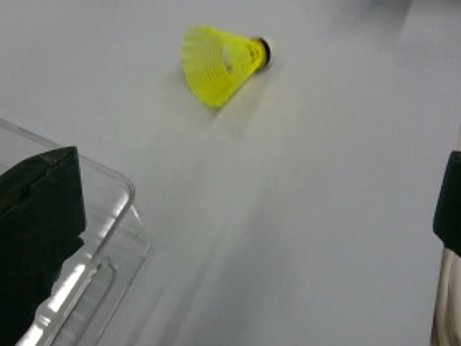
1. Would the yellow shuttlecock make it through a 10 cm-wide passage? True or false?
true
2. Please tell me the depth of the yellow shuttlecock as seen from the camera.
29.7 cm
